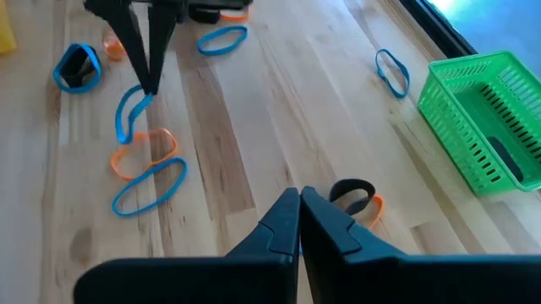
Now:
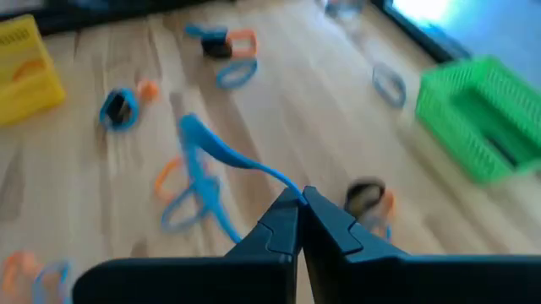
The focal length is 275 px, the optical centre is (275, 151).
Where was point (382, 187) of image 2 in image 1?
[372, 188]
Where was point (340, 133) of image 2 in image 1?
[330, 121]
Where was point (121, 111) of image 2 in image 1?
[81, 70]
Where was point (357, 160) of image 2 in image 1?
[346, 155]
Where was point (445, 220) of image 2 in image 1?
[435, 232]
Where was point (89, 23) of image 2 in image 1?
out of view
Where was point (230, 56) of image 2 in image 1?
[216, 20]
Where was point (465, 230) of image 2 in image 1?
[454, 245]
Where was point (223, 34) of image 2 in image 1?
out of view
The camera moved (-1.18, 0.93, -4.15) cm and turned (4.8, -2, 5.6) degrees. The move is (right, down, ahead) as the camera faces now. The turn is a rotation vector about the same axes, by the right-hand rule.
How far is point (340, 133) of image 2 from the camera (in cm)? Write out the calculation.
In image 1: (330, 121)
Lens distortion: small
Without the rotation = (330, 121) rotated by (-4.8, 2, -5.6) degrees = (338, 138)
Disparity in y = 138 - 133 = 5 px, too small to triangulate
Depth by eye ≈ 35.9 cm
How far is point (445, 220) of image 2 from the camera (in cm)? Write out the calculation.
In image 1: (435, 232)
Lens distortion: small
Without the rotation = (435, 232) rotated by (-4.8, 2, -5.6) degrees = (461, 242)
Disparity in y = 242 - 220 = 22 px
Pixels from centre = 242 - 151 = 91 px
Depth = (focal length · move down - pixels from centre · move ahead) / disparity = (275 · 0.93 - 91 · (-4.15)) / 22 = (255.75 - (-377.65)) / 22 = 633.4 / 22 = 28.8 cm
